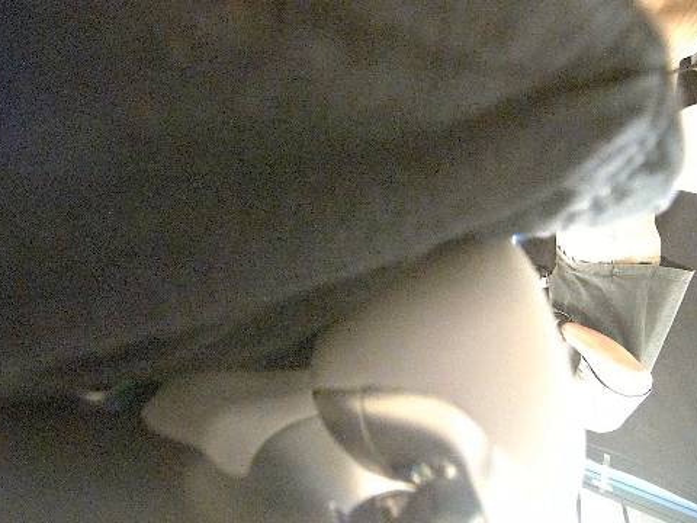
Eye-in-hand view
<question>Is it the point at (683, 435) or the point at (603, 273) that's farther from the camera?</question>
<answer>The point at (683, 435)</answer>
<question>Along the viewing direction, how far away is the point at (696, 311)? A rough figure will do. Spell it out.</question>
<answer>One hundred twenty-eight centimetres</answer>
<question>What is the depth value of the point at (655, 334)? A rough figure will do. Spell it out.</question>
<answer>One hundred thirteen centimetres</answer>
<question>Which is closest to the camera between the point at (643, 429) and the point at (616, 254)?</question>
<answer>The point at (616, 254)</answer>
<question>What distance is the point at (622, 307) from the camera at? A rough figure will do. Spell it out.</question>
<answer>One hundred eighteen centimetres</answer>
<question>How far off is the point at (643, 429) from the point at (696, 311)? A rough figure will do. Spell it out.</question>
<answer>Fifty-five centimetres</answer>
<question>Measure how far the point at (603, 273) and the point at (683, 435) are from each other. A rough figure will do. Spell it out.</question>
<answer>Eighty-five centimetres</answer>
